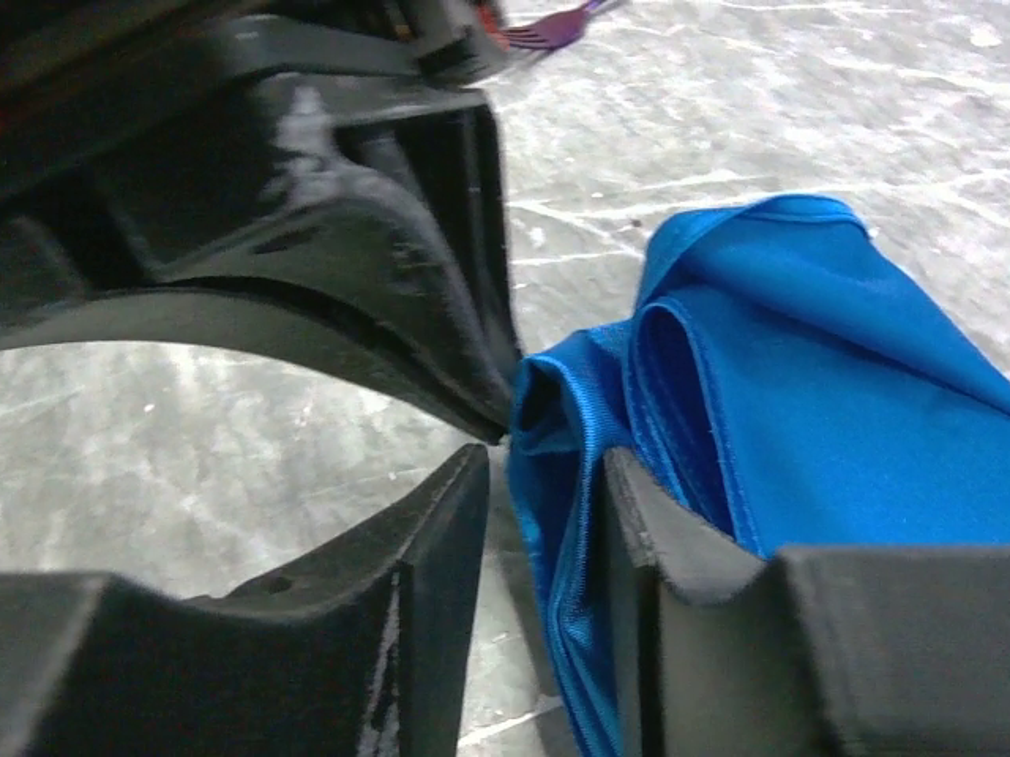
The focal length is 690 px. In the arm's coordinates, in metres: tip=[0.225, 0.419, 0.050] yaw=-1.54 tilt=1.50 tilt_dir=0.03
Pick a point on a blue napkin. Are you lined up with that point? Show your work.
Blue napkin: pixel (789, 382)
Going straight down, the gripper lands at: (557, 508)
Gap right in the picture ≈ 0.062 m
Gap up in the picture ≈ 0.034 m
Picture right, in the arm's axes = (cos(yaw), sin(yaw)) = (cos(-1.54), sin(-1.54)) = (0.031, -1.000)
Picture up, in the arm's axes = (-sin(yaw), cos(yaw)) = (1.000, 0.031)
Move = gap right × picture right + gap up × picture up = 0.062 × (0.031, -1.000) + 0.034 × (1.000, 0.031) = (0.036, -0.061) m
Goal = tip + move = (0.225, 0.419) + (0.036, -0.061) = (0.261, 0.358) m
Distance to move = √(0.036² + (-0.061)²) = 0.071 m
Lined up (within 0.02 m)? 0.071 ≥ 0.02, so no
